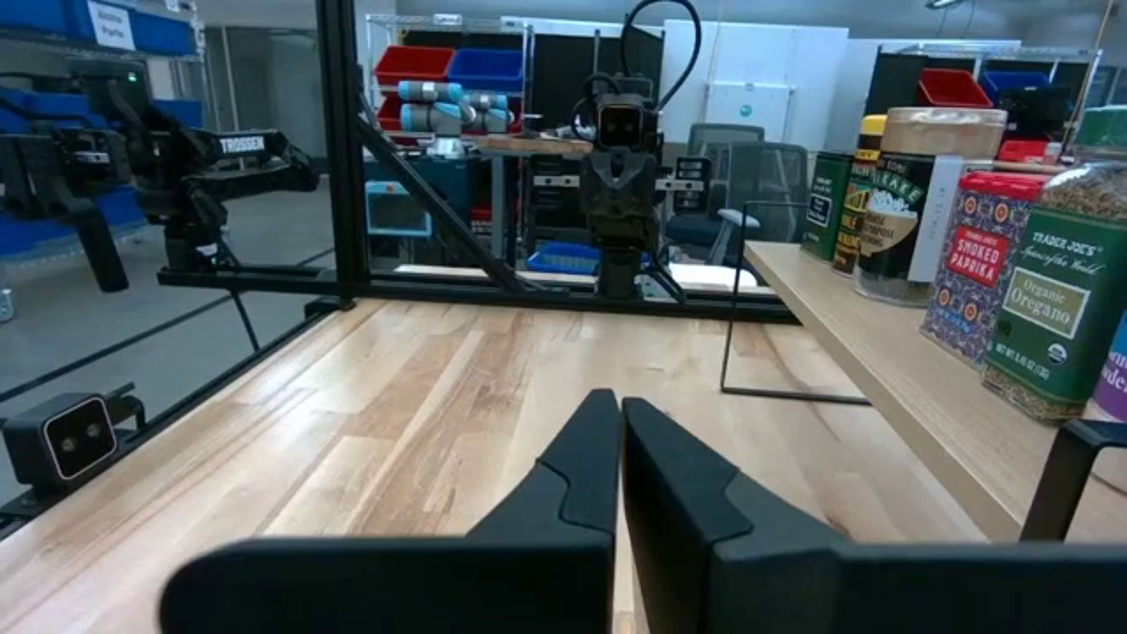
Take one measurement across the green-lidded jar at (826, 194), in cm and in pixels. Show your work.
Physical span ≈ 7.7 cm
Edge pixels: (815, 254), (835, 154)
Span in pixels = √((835 - 815)² + (254 - 154)²) = 102 px
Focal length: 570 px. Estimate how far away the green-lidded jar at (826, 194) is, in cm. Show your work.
Distance = focal length · physical span / span in pixels = 570 · 7.7 / 102 = 43.0 cm
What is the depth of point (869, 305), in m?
0.34
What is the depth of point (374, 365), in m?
0.58
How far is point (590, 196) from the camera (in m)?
0.56
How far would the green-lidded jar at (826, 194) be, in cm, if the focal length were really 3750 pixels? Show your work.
Distance = focal length · physical span / span in pixels = 3750 · 7.7 / 102 = 283.1 cm
